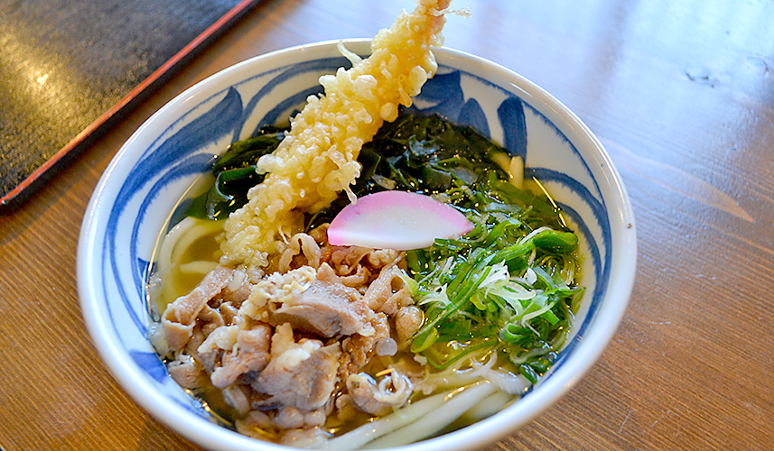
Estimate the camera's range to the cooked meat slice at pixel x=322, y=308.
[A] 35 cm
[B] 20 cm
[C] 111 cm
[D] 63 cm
B

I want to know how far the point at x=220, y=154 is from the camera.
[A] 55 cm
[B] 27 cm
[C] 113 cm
B

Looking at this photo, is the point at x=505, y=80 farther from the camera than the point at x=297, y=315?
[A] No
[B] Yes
B

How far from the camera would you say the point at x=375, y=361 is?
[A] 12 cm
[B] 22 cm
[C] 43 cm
B

